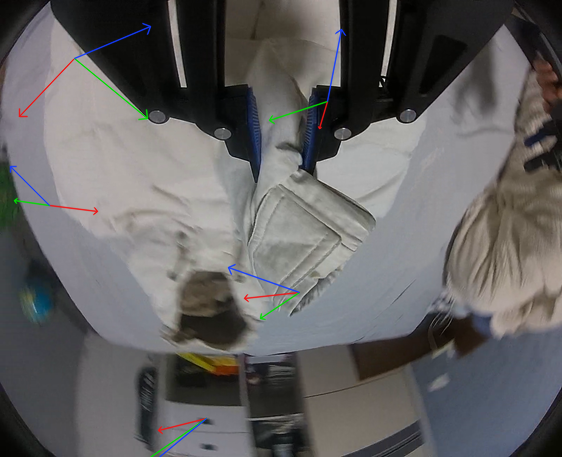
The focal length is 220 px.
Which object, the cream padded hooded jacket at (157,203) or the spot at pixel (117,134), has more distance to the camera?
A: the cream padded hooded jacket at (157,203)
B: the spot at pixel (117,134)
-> A
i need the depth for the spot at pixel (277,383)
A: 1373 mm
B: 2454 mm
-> A
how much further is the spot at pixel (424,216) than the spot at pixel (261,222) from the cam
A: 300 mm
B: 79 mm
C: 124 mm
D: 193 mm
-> A
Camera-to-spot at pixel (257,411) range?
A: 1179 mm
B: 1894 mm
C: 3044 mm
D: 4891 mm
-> A
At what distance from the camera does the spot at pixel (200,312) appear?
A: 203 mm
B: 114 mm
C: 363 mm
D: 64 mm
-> C
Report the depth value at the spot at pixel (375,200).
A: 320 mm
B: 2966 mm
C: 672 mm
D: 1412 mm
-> A
